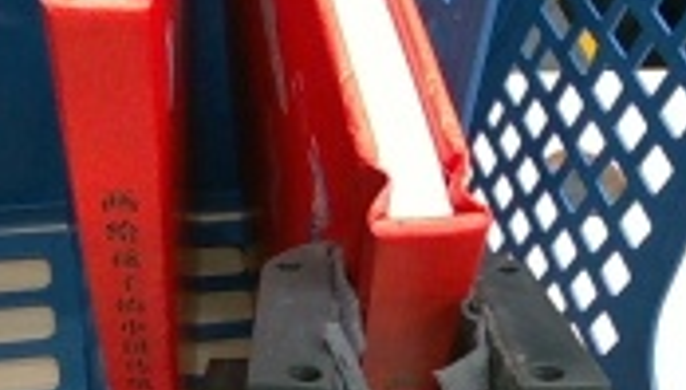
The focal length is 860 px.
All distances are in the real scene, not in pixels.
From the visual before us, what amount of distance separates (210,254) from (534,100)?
0.150 meters

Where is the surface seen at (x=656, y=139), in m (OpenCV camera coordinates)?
(0.094, -0.016, 0.263)

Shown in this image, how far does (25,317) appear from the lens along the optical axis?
0.334 meters

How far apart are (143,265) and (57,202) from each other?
279 millimetres

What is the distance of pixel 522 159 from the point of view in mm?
333

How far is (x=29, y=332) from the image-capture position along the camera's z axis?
32.9cm

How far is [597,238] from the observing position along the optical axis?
1.006ft

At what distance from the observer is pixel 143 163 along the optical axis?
8.7cm

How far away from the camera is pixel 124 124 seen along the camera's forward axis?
0.083 metres

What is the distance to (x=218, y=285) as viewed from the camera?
36.2 cm

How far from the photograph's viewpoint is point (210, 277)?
1.194ft

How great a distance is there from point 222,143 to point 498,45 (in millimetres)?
118

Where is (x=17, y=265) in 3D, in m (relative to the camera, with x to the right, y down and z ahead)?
(-0.134, 0.029, 0.348)

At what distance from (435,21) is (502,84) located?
0.133m

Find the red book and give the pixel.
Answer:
(392, 226)
